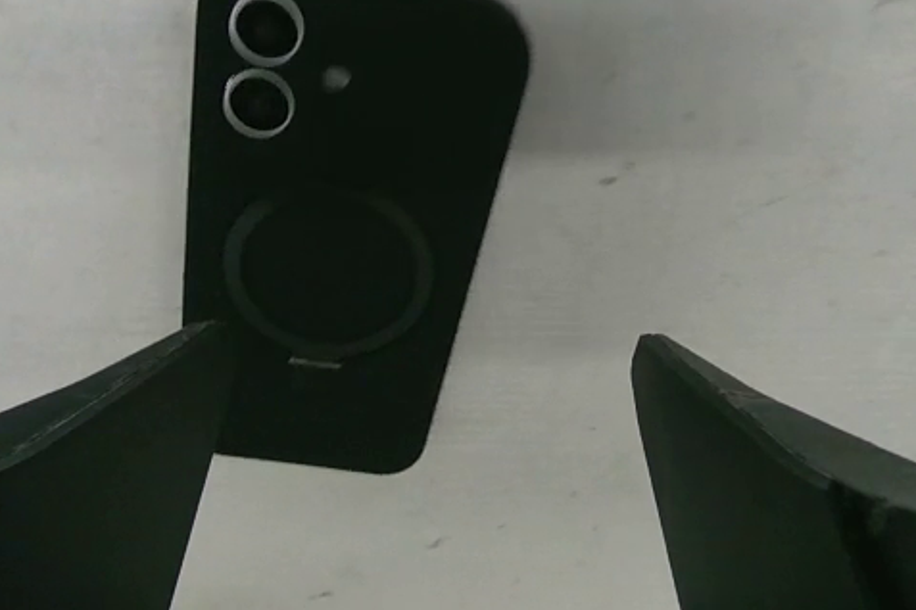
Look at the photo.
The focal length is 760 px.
Relative to my fingertips, how far to the side is the black case located at [348, 250], in m? Tell me briefly.
Answer: Close to 0.024m to the left.
What's the approach-axis offset to the black case located at [348, 250] from the fingertips, in m? Tell me briefly.
Answer: Roughly 0.046m.
